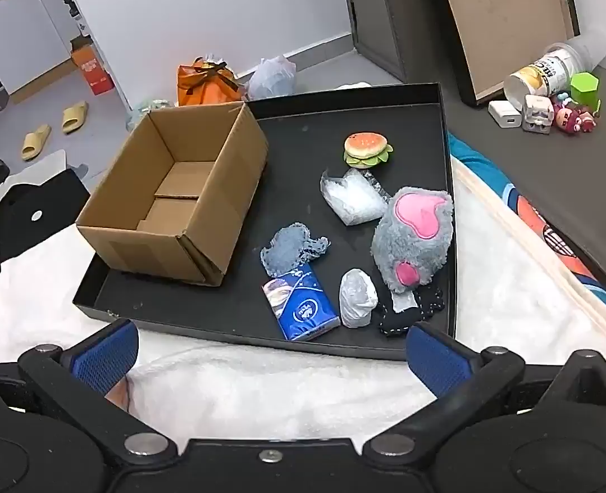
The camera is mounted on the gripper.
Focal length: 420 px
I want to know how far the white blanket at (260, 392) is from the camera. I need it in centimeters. 37.6 cm
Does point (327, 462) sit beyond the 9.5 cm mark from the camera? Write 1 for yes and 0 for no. 0
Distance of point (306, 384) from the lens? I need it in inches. 14.5 in
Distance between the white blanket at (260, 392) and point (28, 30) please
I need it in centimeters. 253.4 cm
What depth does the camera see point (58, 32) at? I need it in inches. 76.0 in
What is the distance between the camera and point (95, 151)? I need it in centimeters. 149.5 cm
